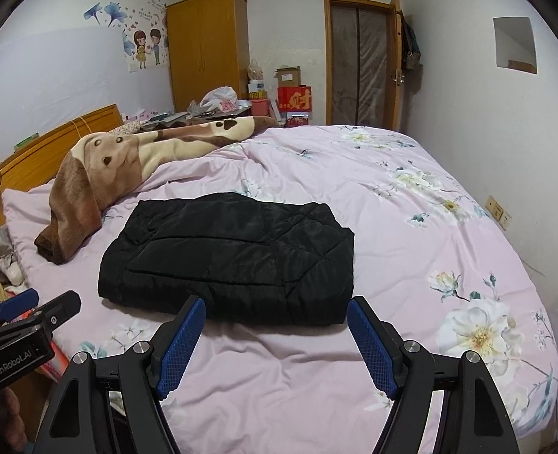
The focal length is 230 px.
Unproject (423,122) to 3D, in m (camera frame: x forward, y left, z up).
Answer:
(1.941, -1.525, 1.132)

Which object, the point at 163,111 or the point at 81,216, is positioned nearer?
the point at 81,216

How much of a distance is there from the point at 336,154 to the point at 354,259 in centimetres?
58.6

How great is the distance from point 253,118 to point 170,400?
128.9 cm

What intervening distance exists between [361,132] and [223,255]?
1.18 m

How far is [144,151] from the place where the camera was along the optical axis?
81.0 centimetres

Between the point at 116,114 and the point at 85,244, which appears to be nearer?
the point at 85,244

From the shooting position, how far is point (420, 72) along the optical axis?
5.720 feet

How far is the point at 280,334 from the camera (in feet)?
1.10

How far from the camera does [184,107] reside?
7.443 feet

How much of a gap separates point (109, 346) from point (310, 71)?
119.85 inches

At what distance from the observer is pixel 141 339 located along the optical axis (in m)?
0.32

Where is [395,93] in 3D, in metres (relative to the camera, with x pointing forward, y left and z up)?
(1.810, -1.149, 1.335)

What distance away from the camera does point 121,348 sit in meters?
0.29

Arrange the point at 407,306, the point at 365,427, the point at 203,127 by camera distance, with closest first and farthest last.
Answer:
the point at 365,427 < the point at 407,306 < the point at 203,127

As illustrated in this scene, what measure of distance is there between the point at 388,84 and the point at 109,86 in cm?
307.4

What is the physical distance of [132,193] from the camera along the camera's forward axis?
2.642 feet

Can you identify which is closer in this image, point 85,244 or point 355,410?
point 355,410

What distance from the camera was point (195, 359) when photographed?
309mm

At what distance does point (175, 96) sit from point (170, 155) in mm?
1917

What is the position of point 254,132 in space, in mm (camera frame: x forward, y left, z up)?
(1217, 135, 529)

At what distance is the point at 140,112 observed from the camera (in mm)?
1714

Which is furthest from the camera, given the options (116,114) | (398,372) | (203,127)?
(116,114)
